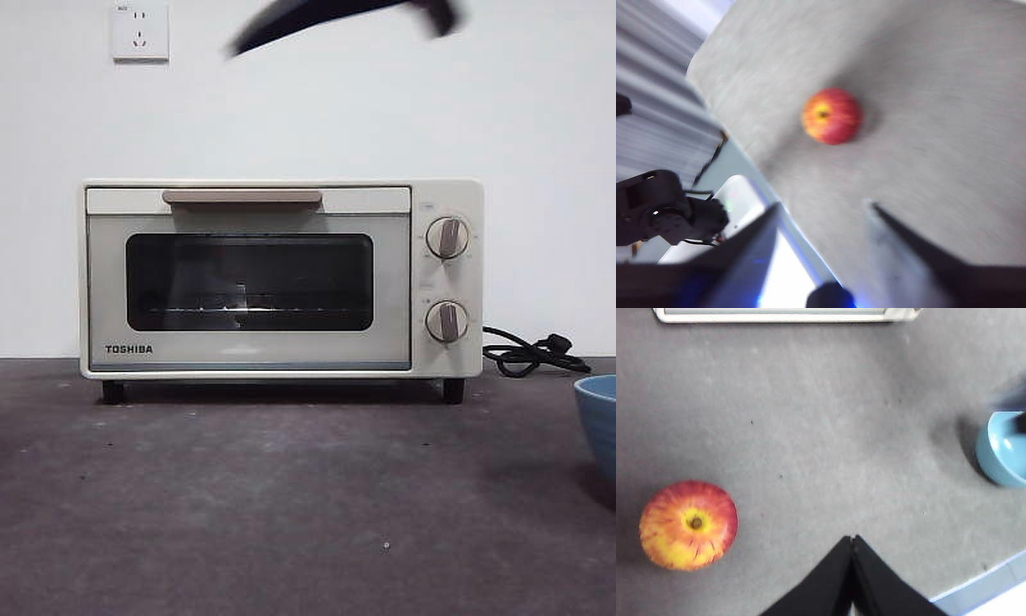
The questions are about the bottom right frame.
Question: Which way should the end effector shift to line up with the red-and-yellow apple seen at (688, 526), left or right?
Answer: left

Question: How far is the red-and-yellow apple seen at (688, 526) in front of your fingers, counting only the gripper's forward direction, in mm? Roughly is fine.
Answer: 150

